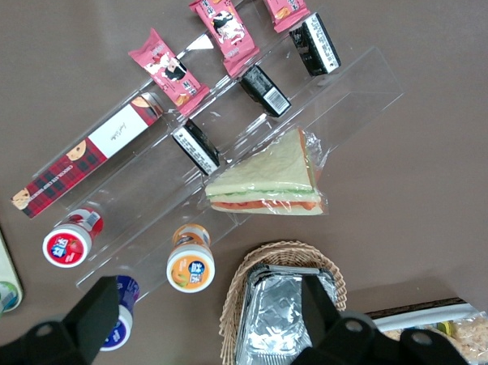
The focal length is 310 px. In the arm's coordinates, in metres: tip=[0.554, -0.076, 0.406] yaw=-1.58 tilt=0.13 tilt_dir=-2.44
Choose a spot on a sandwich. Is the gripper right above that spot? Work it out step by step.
Sandwich: at (270, 183)
Spot straight below the gripper: (208, 166)
Error right in the image ~ 0.067 m
Error up in the image ~ -0.003 m
Image right, in the arm's axes = (cos(yaw), sin(yaw)) = (cos(-1.58), sin(-1.58)) = (-0.009, -1.000)
Image up, in the arm's axes = (-sin(yaw), cos(yaw)) = (1.000, -0.009)
Move = error right * image right + error up * image up = 0.067 * (-0.009, -1.000) + (-0.003) * (1.000, -0.009) = (-0.004, -0.067) m
New position = tip + move = (0.554, -0.076) + (-0.004, -0.067) = (0.550, -0.143) m
Distance to move = sqrt((-0.004)**2 + (-0.067)**2) = 0.067 m
Lined up (within 0.02 m)? 0.067 >= 0.02, so no
